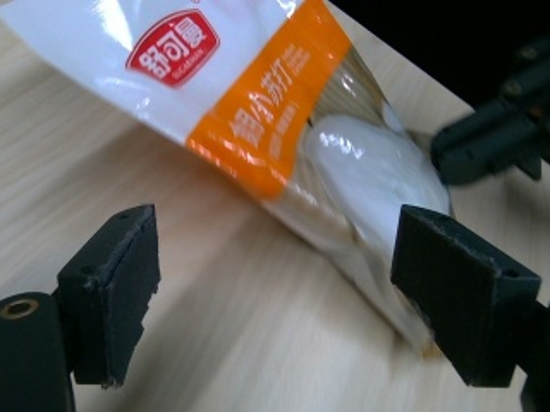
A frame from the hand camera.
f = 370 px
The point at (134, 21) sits 12 cm from the camera.
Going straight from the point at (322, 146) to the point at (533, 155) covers 10 cm.
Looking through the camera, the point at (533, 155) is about 18 cm away.
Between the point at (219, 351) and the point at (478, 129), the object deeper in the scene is the point at (478, 129).
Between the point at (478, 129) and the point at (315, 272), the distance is 11 cm.
